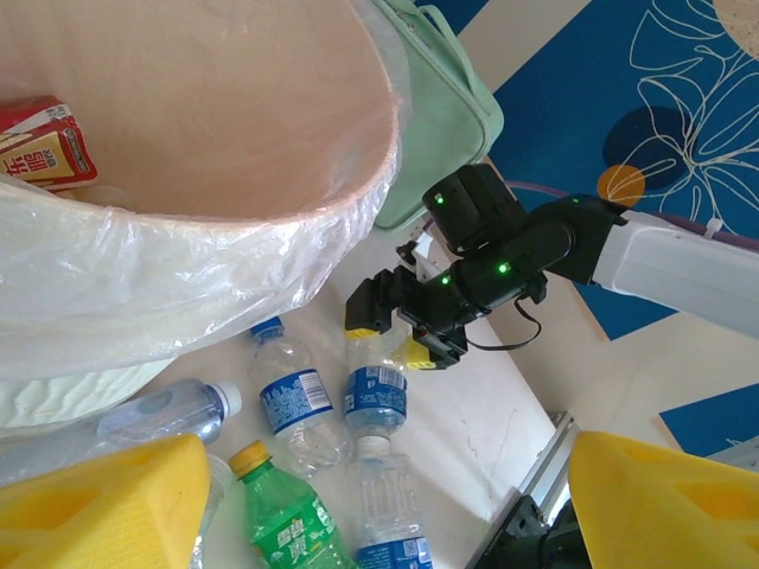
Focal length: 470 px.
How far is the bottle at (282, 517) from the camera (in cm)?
34.2
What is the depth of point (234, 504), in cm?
36.7
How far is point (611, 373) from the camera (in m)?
0.716
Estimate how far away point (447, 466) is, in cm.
54.8
